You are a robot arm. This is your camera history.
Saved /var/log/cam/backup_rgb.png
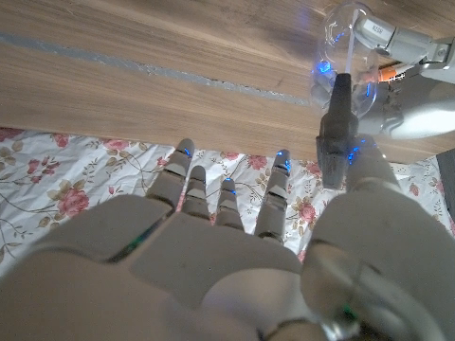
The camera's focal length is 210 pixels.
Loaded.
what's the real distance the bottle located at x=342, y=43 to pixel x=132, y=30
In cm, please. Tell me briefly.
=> Straight line: 25.6 cm.
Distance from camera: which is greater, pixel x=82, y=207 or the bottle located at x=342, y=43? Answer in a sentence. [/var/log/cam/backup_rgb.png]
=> My answer is pixel x=82, y=207.
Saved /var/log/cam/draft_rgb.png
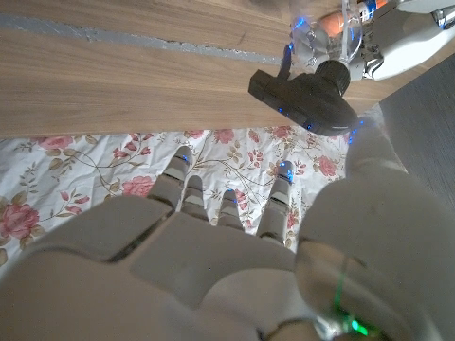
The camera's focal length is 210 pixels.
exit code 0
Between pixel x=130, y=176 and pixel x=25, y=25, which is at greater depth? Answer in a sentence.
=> Pixel x=130, y=176, it's more distant.
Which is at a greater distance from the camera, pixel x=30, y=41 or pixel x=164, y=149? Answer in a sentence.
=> Pixel x=164, y=149 is further away.
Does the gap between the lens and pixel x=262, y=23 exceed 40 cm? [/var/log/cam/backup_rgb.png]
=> no
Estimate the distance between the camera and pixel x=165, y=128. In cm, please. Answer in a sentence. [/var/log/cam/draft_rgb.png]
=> I'd say 56.3 cm.
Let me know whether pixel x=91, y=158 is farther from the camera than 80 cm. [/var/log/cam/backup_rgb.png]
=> no
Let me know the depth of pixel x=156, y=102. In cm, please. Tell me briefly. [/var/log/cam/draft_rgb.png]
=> Depth: 46.1 cm.
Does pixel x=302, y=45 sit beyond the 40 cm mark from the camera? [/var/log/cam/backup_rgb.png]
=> no
